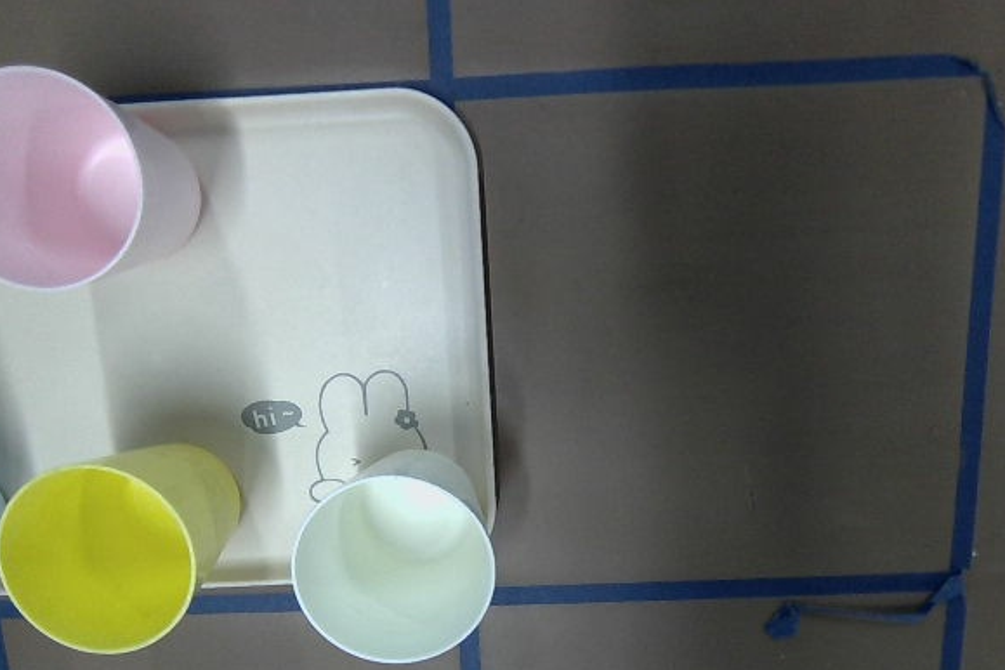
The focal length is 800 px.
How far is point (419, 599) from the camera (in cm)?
34.4
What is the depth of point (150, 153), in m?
0.311
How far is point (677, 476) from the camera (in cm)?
38.3
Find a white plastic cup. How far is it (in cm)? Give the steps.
Location: (393, 568)
Opposite edges: (296, 594), (485, 531)
Size in the image = √((485 - 296)² + (594 - 531)²) = 199 px
Actual size ≈ 8.7 cm
Depth = focal length · actual size / size in the image = 800 · 8.7 / 199 = 35.0 cm
